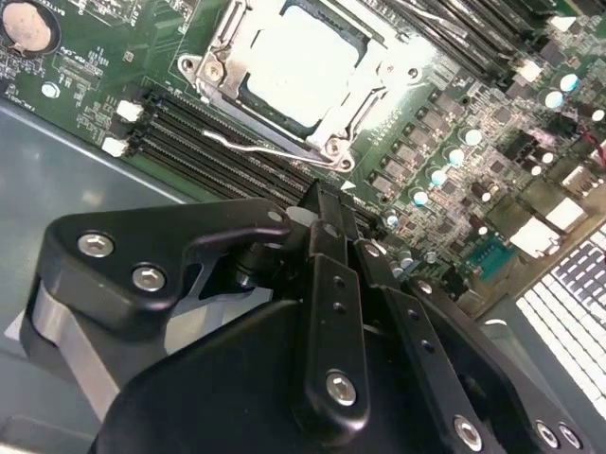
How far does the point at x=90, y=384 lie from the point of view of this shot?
roughly 67 millimetres
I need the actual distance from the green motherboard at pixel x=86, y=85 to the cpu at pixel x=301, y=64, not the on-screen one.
roughly 108 millimetres
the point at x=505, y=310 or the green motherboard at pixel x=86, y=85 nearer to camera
the green motherboard at pixel x=86, y=85
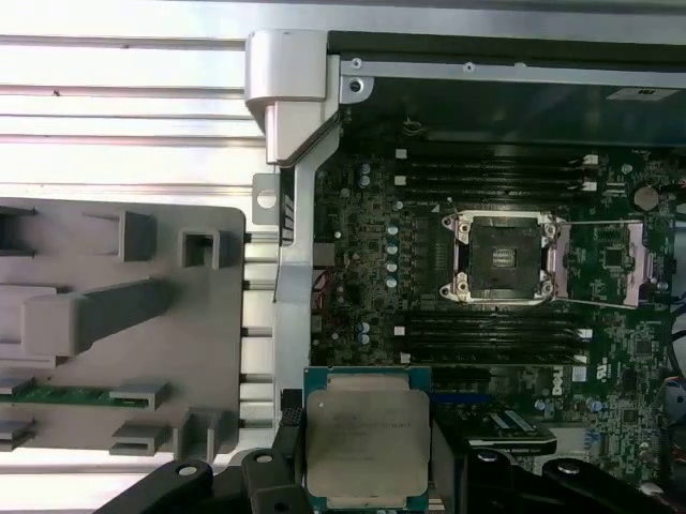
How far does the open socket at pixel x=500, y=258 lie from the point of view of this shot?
roughly 342 millimetres
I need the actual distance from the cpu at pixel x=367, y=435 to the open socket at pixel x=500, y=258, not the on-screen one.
roughly 236 millimetres
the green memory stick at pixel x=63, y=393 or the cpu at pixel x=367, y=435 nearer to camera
the cpu
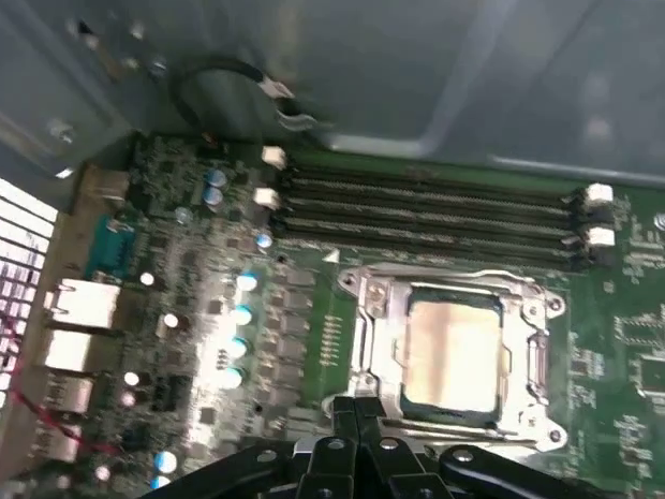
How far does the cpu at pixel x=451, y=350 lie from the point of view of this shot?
roughly 182 millimetres
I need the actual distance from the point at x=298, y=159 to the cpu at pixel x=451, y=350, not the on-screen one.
roughly 114 millimetres
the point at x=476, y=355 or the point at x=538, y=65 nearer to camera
the point at x=538, y=65
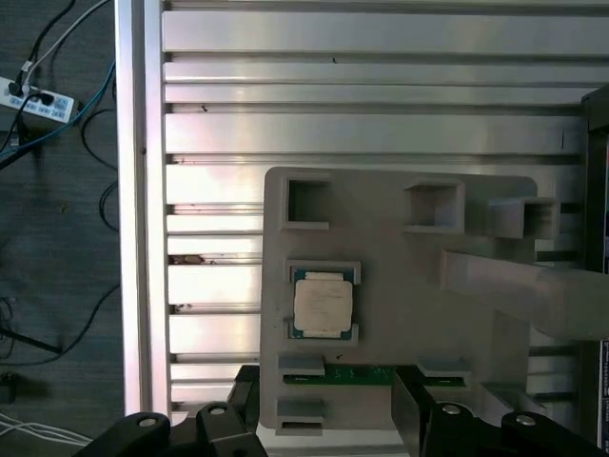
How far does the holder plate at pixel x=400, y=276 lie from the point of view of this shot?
roughly 298 millimetres
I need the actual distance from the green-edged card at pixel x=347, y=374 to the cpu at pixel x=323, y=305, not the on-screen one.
roughly 57 millimetres
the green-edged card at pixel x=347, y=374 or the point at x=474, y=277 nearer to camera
the point at x=474, y=277
